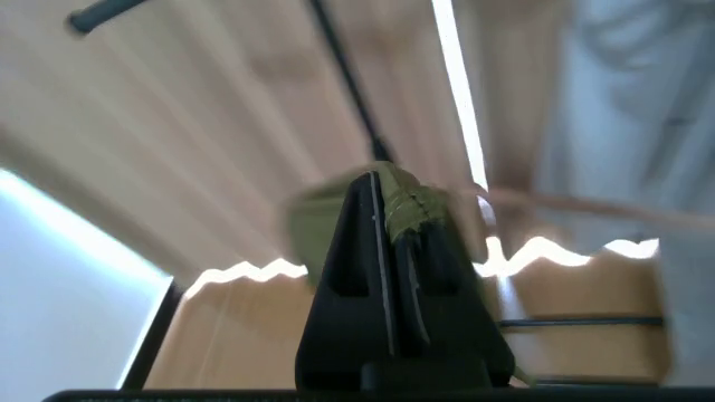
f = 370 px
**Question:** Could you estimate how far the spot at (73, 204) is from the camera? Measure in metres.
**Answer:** 1.31 metres or so.

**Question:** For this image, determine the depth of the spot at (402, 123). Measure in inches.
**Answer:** That's 35 inches.

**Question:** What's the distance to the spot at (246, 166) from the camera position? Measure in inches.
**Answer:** It's about 42 inches away.

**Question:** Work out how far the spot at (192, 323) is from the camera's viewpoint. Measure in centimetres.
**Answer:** Maybe 163 centimetres.

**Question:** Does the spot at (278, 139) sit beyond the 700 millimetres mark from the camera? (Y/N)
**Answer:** Y

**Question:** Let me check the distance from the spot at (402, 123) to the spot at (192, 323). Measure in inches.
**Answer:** Roughly 53 inches.

